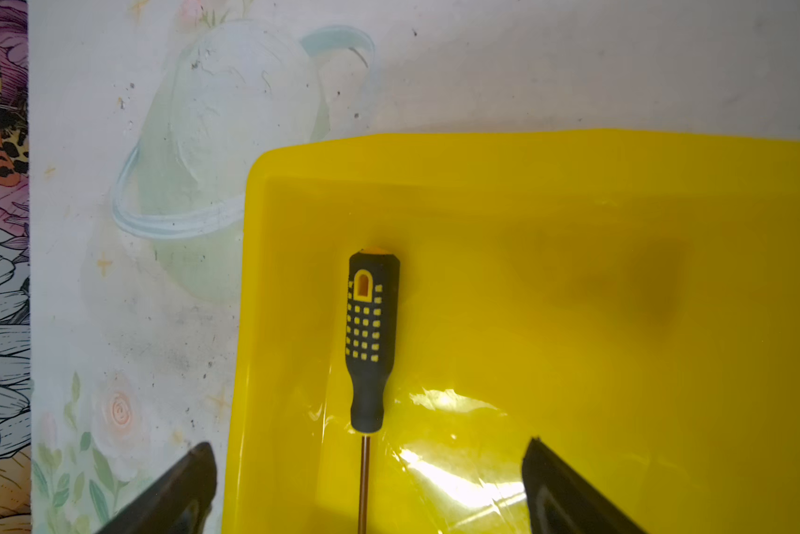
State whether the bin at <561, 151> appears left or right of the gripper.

right

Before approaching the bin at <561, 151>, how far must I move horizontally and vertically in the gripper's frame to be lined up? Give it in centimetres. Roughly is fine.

6 right and 7 up

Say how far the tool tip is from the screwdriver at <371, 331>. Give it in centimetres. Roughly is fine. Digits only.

7

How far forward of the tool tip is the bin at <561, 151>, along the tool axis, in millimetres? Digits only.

44

